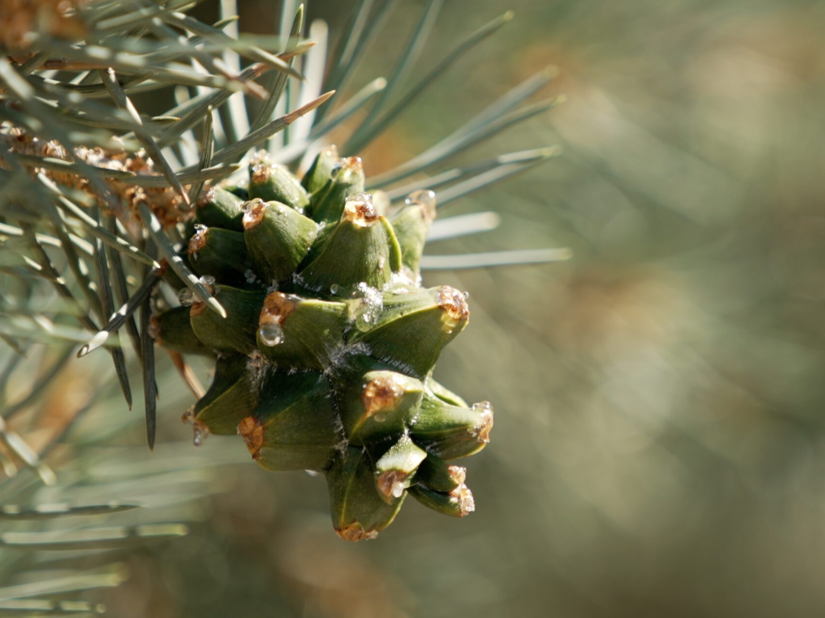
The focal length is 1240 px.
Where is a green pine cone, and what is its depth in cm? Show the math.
Pixel: (330, 342)
Edges: (251, 169), (428, 507)
Apparent size = sqrt((428 - 251)**2 + (507 - 169)**2) = 382 px
Actual size ~ 4.8 cm
Depth = focal length * actual size / apparent size = 1240 * 4.8 / 382 = 15.6 cm
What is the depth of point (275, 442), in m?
0.152
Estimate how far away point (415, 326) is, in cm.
15.6
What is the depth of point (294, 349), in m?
0.156
